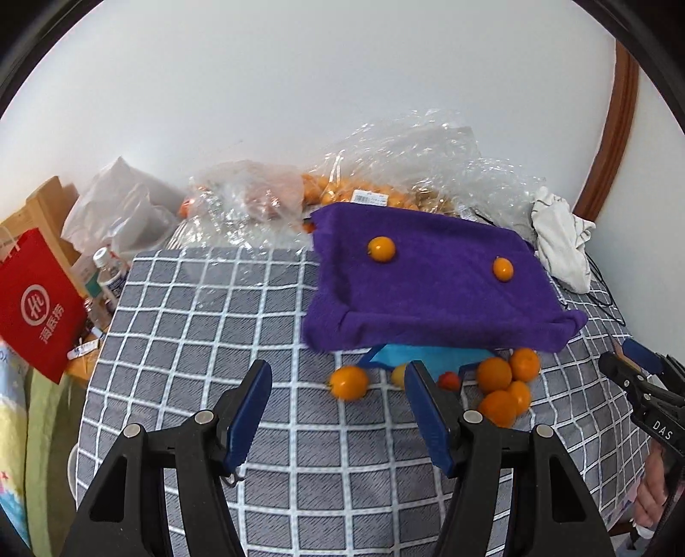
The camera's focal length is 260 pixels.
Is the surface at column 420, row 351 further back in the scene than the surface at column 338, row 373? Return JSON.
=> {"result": true}
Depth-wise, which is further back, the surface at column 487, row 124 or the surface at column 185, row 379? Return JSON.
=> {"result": "surface at column 487, row 124"}
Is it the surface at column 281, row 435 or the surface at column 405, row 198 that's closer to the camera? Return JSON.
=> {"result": "surface at column 281, row 435"}
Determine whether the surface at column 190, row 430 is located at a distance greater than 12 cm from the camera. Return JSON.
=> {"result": false}
